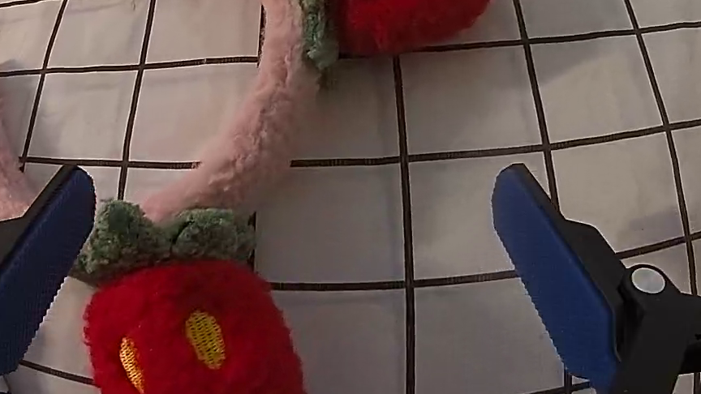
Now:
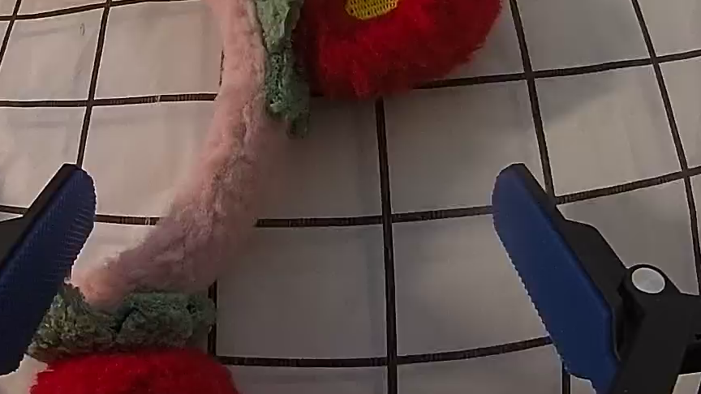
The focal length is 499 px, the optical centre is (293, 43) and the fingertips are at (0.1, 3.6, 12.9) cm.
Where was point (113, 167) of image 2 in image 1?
[162, 120]
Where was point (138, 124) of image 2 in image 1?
[185, 84]
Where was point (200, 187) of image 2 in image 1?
[249, 119]
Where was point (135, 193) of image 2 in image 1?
[180, 142]
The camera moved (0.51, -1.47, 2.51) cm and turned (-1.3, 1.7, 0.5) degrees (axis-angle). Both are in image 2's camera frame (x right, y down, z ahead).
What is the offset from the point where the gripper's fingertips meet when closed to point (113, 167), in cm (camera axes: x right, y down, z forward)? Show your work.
In image 1: (162, 120)
Lens distortion: too large to triangulate
Depth ~ 14.4 cm
Right of the camera ~ -5.6 cm
Down from the camera ~ 3.8 cm
From the fingertips = (right, down, depth) - fingertips = (-5.6, 3.8, 14.4) - (0.1, 3.6, 12.9) = (-5.7, 0.2, 1.5) cm
Between the fingers? no
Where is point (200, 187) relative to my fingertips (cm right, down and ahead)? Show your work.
In image 1: (249, 119)
Lens distortion: small
With the camera's turn undone = (249, 119) rotated by (1.3, -1.7, -0.5) degrees = (235, 108)
Shift in y = 108 - 187 = -79 px
Pixels from centre = 108 - 43 = 65 px
Depth = (focal length * move down - pixels from centre * move ahead) / shift = (499 * (-1.47) - 65 * 2.51) / (-79) = (-733.53 - 163.15) / (-79) = -896.68 / (-79) = 11.4 cm
Right of the camera = (x - centre x) * depth / focal length = (200 - 293) * 11.4 / 499 = -2.1 cm
Down from the camera = (y - centre y) * depth / focal length = (187 - 43) * 11.4 / 499 = 3.3 cm
From the fingertips = (right, down, depth) - fingertips = (-2.1, 3.3, 11.4) - (0.1, 3.6, 12.9) = (-2.2, -0.3, -1.5) cm
Between the fingers? maybe
